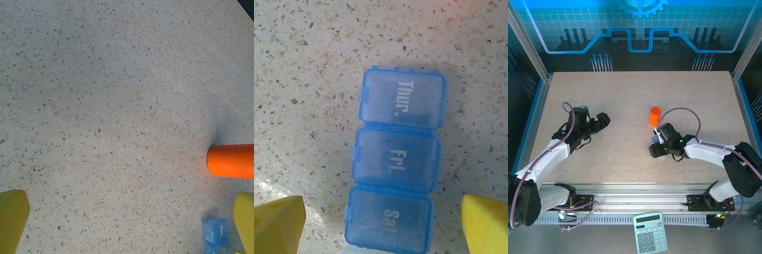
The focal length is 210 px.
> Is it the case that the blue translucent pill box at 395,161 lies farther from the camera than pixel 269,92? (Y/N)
N
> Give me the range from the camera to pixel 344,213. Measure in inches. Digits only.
4.7
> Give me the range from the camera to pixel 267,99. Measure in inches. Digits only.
5.0
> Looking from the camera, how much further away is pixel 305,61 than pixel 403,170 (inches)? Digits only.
1.2
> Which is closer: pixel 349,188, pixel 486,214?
pixel 486,214
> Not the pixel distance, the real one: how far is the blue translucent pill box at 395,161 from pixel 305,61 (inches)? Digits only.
3.3
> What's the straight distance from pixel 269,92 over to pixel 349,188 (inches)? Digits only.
3.1
